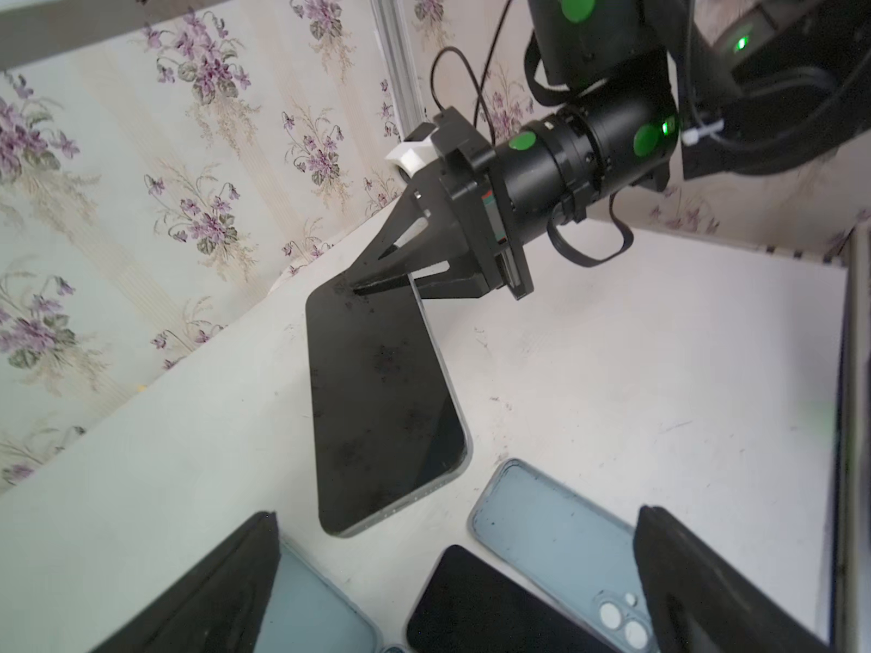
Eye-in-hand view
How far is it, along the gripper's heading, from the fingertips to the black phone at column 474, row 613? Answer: 9.0 cm.
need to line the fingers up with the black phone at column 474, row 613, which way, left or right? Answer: Right.
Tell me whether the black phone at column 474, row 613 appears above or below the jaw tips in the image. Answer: Below.
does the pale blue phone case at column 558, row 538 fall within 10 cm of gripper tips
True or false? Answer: False.
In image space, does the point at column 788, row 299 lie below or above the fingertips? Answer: Above.
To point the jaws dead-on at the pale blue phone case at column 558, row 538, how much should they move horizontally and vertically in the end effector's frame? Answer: 8.3 cm right / 19.1 cm down.
